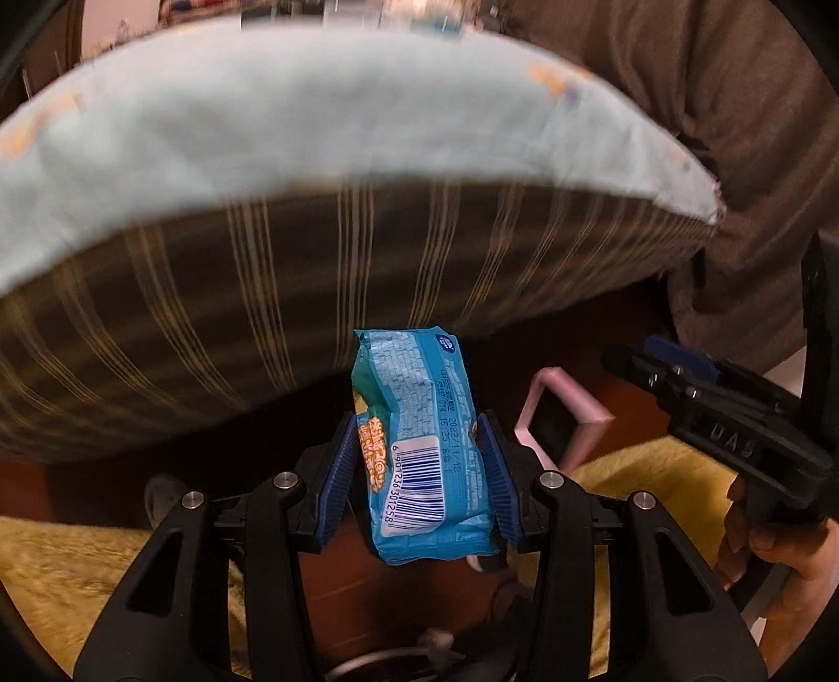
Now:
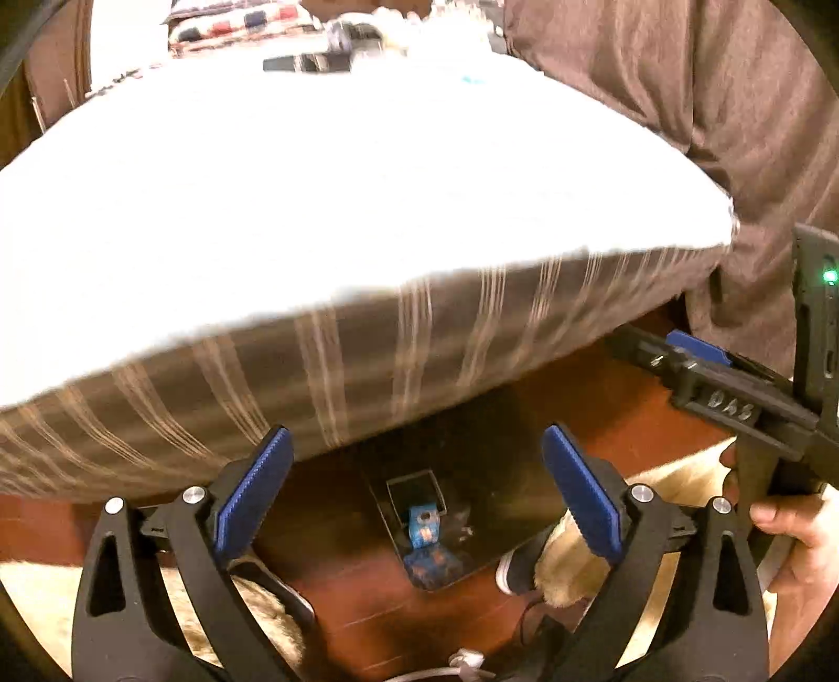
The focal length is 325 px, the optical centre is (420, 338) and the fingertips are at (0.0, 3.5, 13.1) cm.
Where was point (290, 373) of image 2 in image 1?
[223, 279]
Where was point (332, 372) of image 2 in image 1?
[267, 282]
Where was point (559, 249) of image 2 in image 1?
[522, 170]
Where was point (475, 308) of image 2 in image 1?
[425, 222]
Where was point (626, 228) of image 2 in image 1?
[600, 170]
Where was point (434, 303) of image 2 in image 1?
[377, 207]
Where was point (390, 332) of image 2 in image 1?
[327, 235]
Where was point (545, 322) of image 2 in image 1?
[508, 257]
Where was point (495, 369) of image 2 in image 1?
[452, 305]
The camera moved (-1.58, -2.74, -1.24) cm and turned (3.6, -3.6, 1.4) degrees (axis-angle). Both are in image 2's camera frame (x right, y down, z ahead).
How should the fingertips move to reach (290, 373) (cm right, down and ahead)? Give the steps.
Same point in image 1: (223, 279)
Lens distortion: too large to triangulate
Depth by eye: about 12.0 cm
Right of the camera: about -5.1 cm
Down from the camera: about 1.4 cm
Offset = (right, down, depth) - fingertips = (-5.1, 1.4, 12.0) - (0.0, 3.5, 13.1) = (-5.1, -2.1, -1.1) cm
Between the fingers? no
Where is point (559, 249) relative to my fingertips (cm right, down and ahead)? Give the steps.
Same point in image 1: (522, 170)
Lens distortion: too large to triangulate
Depth by eye: about 14.9 cm
Right of the camera: about 7.0 cm
Down from the camera: about -4.5 cm
Offset = (right, down, depth) - fingertips = (7.0, -4.5, 14.9) - (0.0, 3.5, 13.1) = (7.0, -8.0, 1.8) cm
Between the fingers? no
